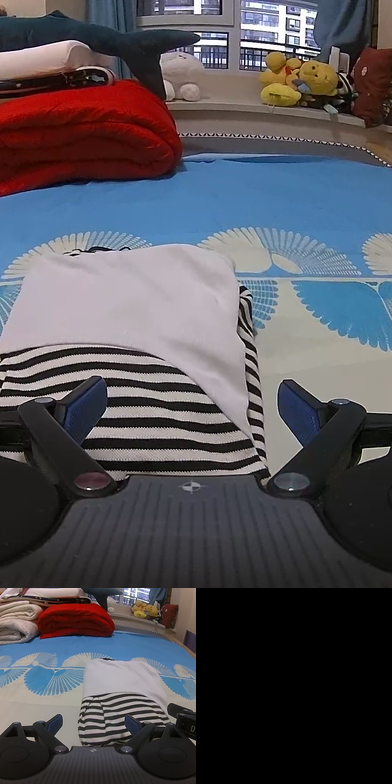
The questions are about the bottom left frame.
Q1. Is the folded garment at <121, 696> farther from the camera than the folded red blanket at <74, 621>, or is it the other way around?
A1. I'd go with the folded red blanket.

Q2. Give the depth of pixel <104, 649> relative to the camera.
A2. 63.7 cm or so.

Q3. Taking 50 cm as the threshold, is pixel <14, 700> beyond it from the camera? Write 1 for yes and 0 for no.
A3. 0

Q4. How distant is pixel <58, 672> from the folded garment at <121, 696>?
A4. roughly 29.8 cm

Q5. What distance is pixel <58, 672> from the camera at?
A5. Its depth is about 44.0 cm.

Q6. Report the depth value at pixel <115, 612>.
A6. Around 113.2 cm.

